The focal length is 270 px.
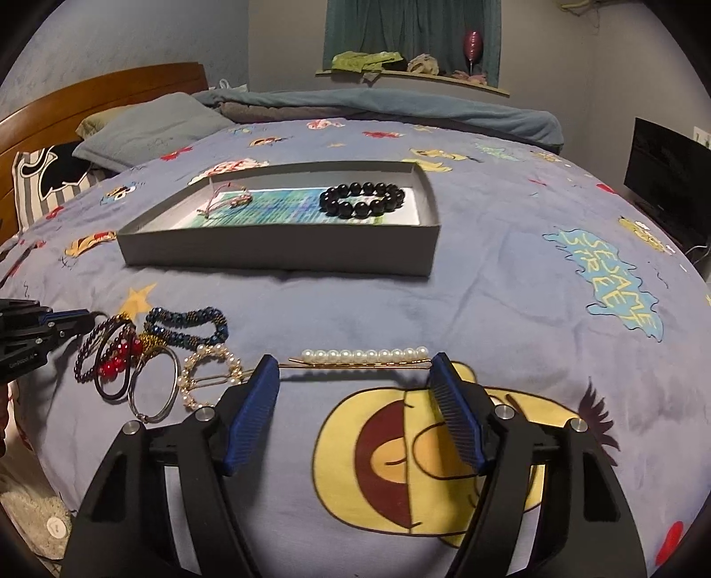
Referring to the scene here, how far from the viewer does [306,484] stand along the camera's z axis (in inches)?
3.51

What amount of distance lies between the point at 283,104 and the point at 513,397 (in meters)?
1.366

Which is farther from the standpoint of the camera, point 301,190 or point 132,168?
point 132,168

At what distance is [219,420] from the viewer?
67mm

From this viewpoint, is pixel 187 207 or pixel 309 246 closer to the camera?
pixel 309 246

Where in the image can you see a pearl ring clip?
[209, 369]

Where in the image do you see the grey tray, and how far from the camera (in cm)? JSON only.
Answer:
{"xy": [276, 254], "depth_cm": 17.9}

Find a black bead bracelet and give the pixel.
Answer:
(362,200)

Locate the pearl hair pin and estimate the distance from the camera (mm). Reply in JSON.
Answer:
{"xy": [365, 356], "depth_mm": 120}

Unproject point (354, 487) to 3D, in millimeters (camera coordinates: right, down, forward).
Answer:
(1, 77, 88)

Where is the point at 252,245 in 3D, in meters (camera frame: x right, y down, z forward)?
(-0.068, -0.031, 0.177)

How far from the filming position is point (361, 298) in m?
0.161

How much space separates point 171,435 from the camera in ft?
0.197

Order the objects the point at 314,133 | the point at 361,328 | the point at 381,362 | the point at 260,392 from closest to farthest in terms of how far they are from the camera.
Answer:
the point at 260,392, the point at 381,362, the point at 361,328, the point at 314,133

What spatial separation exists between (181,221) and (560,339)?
392mm

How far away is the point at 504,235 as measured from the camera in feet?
0.737

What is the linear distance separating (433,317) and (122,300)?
0.802 ft

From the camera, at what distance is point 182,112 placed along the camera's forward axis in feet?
2.792

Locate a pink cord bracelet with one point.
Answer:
[230, 202]

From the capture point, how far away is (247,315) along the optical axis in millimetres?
156

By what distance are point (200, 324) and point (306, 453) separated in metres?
0.106

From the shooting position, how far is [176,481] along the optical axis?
84 millimetres
